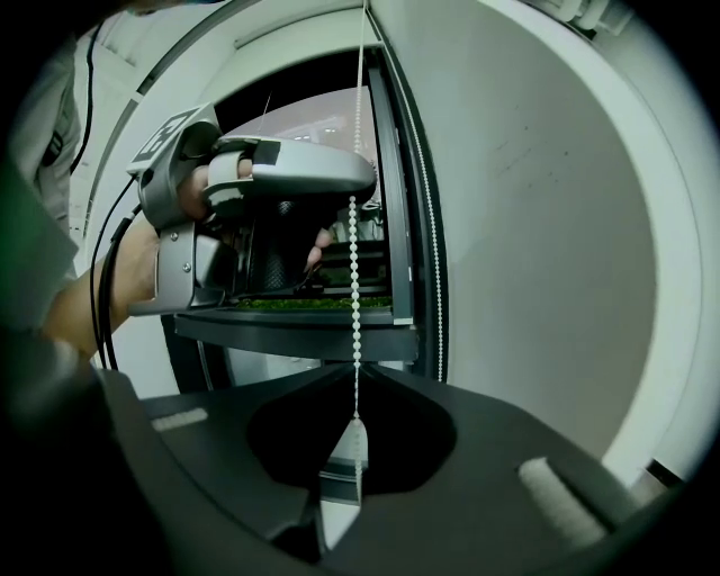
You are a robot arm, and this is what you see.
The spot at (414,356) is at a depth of 283 millimetres.
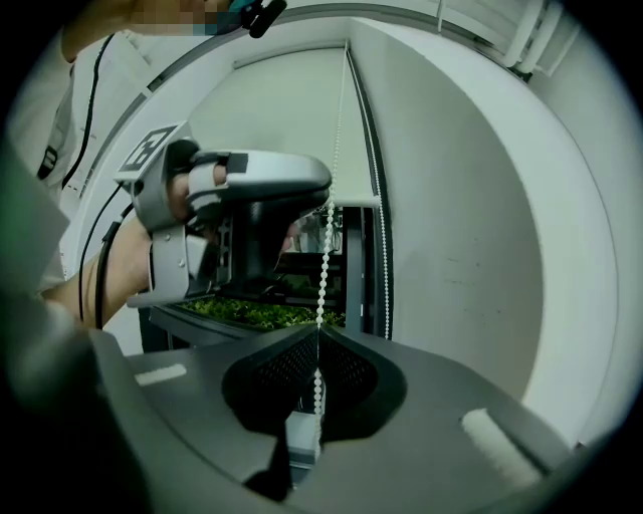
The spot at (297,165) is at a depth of 99 millimetres.
